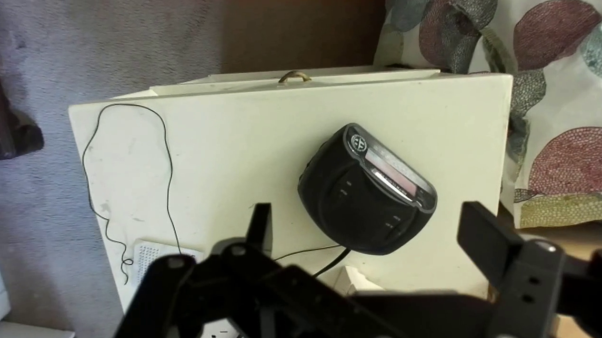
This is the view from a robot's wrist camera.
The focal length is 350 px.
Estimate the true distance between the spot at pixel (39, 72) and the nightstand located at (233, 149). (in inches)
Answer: 38.9 in
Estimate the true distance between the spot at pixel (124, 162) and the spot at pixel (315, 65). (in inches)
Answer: 30.8 in
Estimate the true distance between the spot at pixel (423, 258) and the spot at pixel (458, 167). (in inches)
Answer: 4.6 in
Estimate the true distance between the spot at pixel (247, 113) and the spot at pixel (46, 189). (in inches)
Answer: 41.6 in
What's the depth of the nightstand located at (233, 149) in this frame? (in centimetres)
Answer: 37.7 cm
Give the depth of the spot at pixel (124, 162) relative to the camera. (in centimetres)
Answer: 38.0 cm
